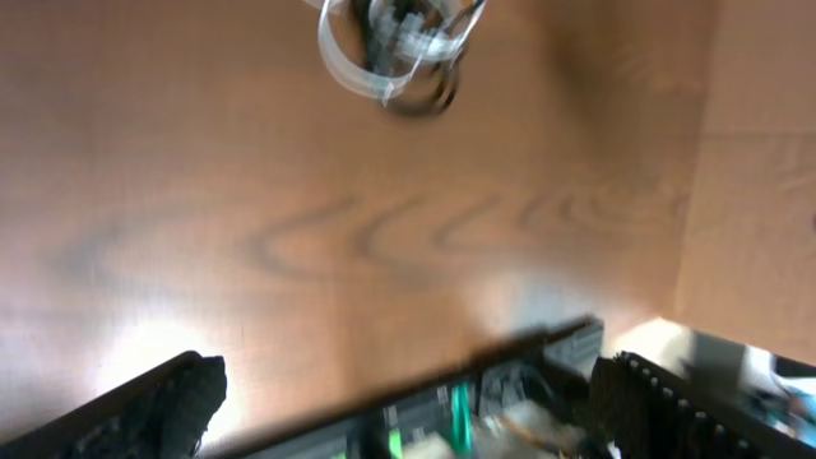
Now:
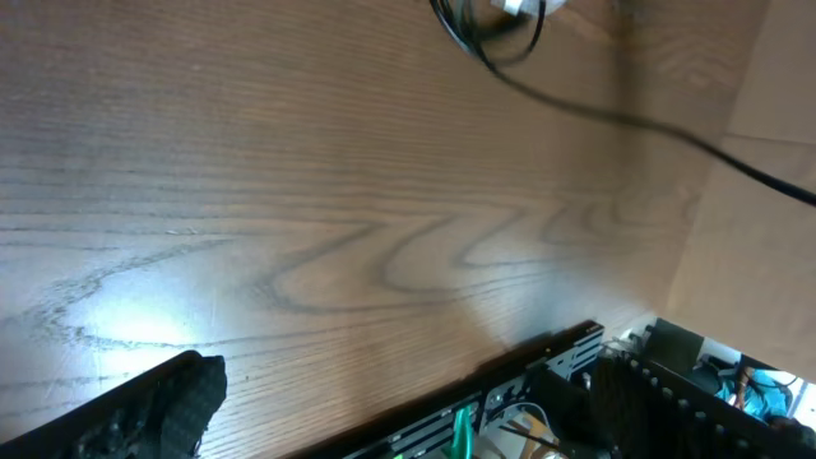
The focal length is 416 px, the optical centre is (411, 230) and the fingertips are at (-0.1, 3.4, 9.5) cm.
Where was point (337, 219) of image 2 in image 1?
[318, 191]
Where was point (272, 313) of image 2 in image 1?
[262, 274]
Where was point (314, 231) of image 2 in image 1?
[297, 200]
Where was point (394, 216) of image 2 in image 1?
[371, 192]
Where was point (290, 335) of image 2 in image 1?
[280, 299]
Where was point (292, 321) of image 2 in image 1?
[282, 285]
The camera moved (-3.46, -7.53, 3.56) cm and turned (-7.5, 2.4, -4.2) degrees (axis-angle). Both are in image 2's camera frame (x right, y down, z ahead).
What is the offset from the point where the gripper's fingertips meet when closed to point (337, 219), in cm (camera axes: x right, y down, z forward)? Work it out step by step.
Match in image 1: (318, 191)
Lens distortion: small
Without the rotation = (318, 191) rotated by (7.5, -2.4, 4.2) degrees = (302, 127)
Parallax in y = 127 - 219 = -92 px
Pixels from centre = 127 - 230 = -103 px
Depth = (focal length * move down - pixels from centre * move ahead) / parallax = (416 * (-7.53) - (-103) * 3.56) / (-92) = (-3132.48 - (-366.68)) / (-92) = -2765.8 / (-92) = 30.1 cm
Right of the camera = (x - centre x) * depth / focal length = (337 - 411) * 30.1 / 416 = -5.4 cm
Down from the camera = (y - centre y) * depth / focal length = (219 - 230) * 30.1 / 416 = -0.8 cm
Offset = (right, down, depth) - fingertips = (-5.4, -0.8, 30.1) - (-0.1, 3.4, 9.5) = (-5.3, -4.2, 20.6) cm
Would the fingertips close on that exact spot? no
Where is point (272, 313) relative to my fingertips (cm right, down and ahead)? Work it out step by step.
Match in image 1: (262, 274)
Lens distortion: small
Without the rotation = (262, 274) rotated by (7.5, -2.4, 4.2) degrees = (242, 208)
Parallax in y = 208 - 313 = -105 px
Pixels from centre = 208 - 230 = -22 px
Depth = (focal length * move down - pixels from centre * move ahead) / parallax = (416 * (-7.53) - (-22) * 3.56) / (-105) = (-3132.48 - (-78.32)) / (-105) = -3054.16 / (-105) = 29.1 cm
Right of the camera = (x - centre x) * depth / focal length = (272 - 411) * 29.1 / 416 = -9.7 cm
Down from the camera = (y - centre y) * depth / focal length = (313 - 230) * 29.1 / 416 = 5.8 cm
Offset = (right, down, depth) - fingertips = (-9.7, 5.8, 29.1) - (-0.1, 3.4, 9.5) = (-9.6, 2.4, 19.6) cm
Would the fingertips close on that exact spot? no
